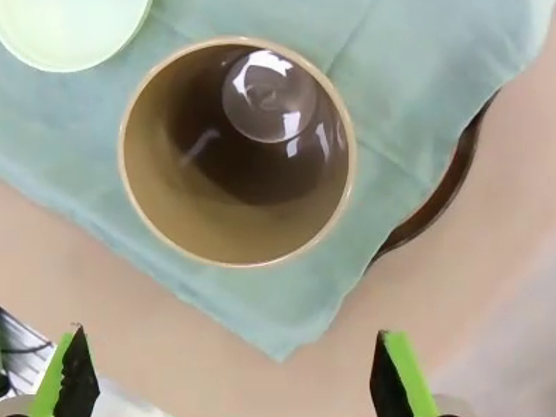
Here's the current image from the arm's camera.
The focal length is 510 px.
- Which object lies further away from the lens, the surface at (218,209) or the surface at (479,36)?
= surface at (479,36)
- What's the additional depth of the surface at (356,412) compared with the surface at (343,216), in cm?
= 6.7
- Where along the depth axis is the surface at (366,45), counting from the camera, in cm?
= 31.0
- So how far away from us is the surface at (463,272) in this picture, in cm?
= 36.7
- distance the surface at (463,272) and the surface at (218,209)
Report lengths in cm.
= 22.1
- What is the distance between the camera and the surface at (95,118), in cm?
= 34.3
